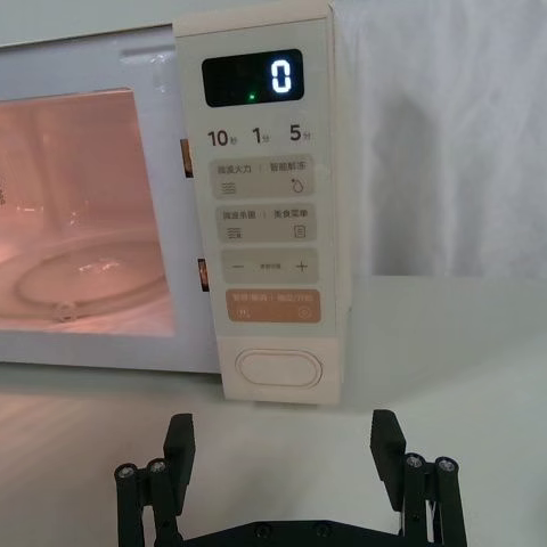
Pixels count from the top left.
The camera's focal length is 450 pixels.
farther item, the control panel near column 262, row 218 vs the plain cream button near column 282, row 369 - The plain cream button.
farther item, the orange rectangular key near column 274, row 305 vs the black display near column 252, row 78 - The orange rectangular key.
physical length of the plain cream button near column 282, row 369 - 0.057 m.
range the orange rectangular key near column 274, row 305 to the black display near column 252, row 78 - 0.130 m.
